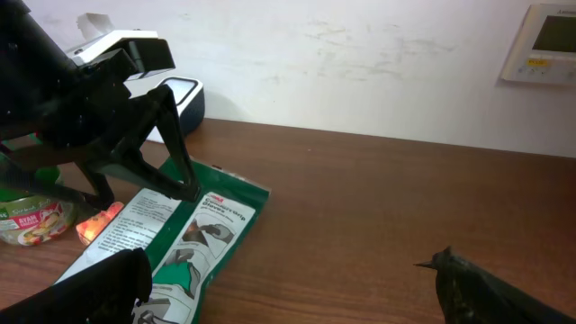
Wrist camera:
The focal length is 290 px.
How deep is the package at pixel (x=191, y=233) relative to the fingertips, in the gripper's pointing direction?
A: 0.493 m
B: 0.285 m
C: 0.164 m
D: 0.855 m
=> C
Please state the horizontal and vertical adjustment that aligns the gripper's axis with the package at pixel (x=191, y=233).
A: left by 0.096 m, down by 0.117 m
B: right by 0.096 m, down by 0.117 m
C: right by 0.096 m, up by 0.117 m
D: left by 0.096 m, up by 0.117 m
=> A
